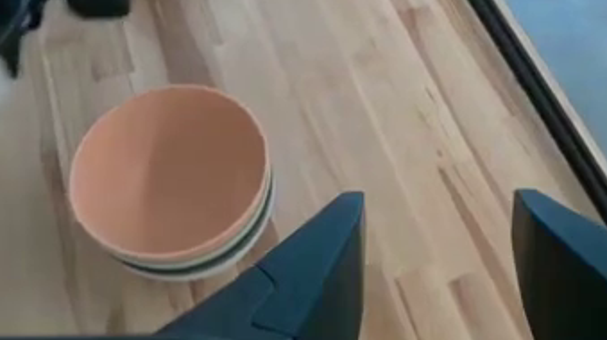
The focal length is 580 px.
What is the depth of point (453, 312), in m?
0.548
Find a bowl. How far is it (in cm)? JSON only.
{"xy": [170, 174], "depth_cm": 51.4}
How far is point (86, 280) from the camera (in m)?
0.523
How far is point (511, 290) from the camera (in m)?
0.566
